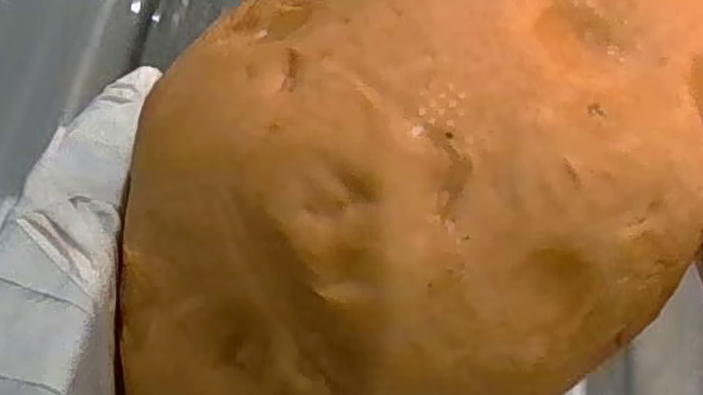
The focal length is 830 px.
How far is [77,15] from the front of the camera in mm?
453

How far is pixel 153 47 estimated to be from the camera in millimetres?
449

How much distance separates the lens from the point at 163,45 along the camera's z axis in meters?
0.450

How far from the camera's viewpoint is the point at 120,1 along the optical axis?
46.1cm

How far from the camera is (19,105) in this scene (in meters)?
0.421

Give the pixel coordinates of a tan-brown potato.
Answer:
[420, 214]
